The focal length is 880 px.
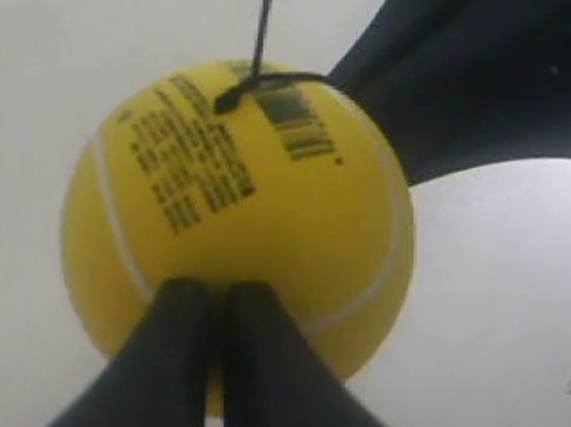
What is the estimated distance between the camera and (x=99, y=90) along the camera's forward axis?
456mm

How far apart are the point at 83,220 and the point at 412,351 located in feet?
0.748

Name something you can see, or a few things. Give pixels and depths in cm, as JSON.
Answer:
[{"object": "ball", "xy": [235, 224], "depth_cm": 13.2}]

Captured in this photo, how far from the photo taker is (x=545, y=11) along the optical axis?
0.639 feet

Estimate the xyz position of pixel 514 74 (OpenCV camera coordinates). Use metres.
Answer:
(0.052, -0.032, 0.204)

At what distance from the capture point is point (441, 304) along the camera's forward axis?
36.7cm

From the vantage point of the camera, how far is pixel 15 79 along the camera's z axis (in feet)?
1.495

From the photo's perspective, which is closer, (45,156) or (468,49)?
(468,49)

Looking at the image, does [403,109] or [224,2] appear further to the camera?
[224,2]

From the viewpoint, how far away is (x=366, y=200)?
0.460 ft

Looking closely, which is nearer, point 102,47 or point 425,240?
point 425,240

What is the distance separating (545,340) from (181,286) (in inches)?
10.35

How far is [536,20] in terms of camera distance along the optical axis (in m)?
0.195

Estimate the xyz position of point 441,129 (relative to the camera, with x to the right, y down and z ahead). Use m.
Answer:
(0.037, -0.020, 0.211)

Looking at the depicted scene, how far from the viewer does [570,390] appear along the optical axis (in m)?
0.341

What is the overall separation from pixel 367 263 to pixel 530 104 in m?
0.090

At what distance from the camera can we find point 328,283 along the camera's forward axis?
0.136 meters

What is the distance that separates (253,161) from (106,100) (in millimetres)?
330
